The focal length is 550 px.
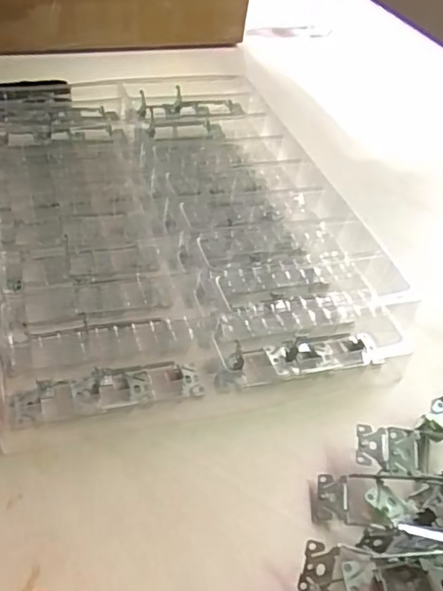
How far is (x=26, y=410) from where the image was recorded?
0.40 m

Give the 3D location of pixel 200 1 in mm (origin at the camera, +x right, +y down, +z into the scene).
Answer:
(-35, -454, 874)

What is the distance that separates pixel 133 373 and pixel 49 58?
641mm

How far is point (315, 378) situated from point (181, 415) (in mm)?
121

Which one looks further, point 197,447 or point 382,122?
point 382,122

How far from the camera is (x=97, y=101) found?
2.105 ft

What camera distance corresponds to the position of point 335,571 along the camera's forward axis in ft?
1.11

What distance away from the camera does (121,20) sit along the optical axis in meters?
0.89

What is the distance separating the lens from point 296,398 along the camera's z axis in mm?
450

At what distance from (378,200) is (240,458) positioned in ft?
1.33

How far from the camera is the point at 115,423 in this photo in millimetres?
405

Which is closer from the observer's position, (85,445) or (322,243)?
(85,445)

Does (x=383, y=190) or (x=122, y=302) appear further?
(x=383, y=190)

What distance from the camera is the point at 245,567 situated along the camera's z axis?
0.35m

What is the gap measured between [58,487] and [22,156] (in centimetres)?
37.0

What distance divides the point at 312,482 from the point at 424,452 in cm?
9.6

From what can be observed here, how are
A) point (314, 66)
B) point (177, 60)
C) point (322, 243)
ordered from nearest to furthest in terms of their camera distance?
point (322, 243)
point (177, 60)
point (314, 66)

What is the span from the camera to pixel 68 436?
39.1 centimetres

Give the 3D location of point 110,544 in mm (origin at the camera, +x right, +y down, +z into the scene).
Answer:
(-73, 163, 344)

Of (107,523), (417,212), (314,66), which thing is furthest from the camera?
(314,66)

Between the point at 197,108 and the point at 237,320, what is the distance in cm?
34.6

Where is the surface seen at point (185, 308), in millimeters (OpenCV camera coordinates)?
(-33, 12, 492)

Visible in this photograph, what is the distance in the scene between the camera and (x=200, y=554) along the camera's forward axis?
351 millimetres
